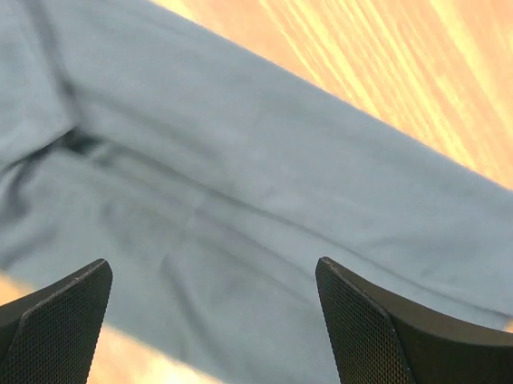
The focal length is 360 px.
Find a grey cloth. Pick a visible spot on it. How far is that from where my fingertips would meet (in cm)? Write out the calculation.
Where the fingertips would meet: at (210, 266), depth ≈ 14.9 cm
Grey cloth: at (105, 129), depth ≈ 24.9 cm
Ahead = object depth − fingertip depth = 24.9 − 14.9 = 10.0 cm
Right of the fingertips ≈ -7.8 cm
Down from the fingertips ≈ -8.3 cm
Total distance = √(ahead² + right² + down²) = √(10.0² + (-7.8)² + (-8.3)²) = 15.2 cm
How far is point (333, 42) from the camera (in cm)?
25.8
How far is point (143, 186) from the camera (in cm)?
25.2
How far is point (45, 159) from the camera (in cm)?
24.7
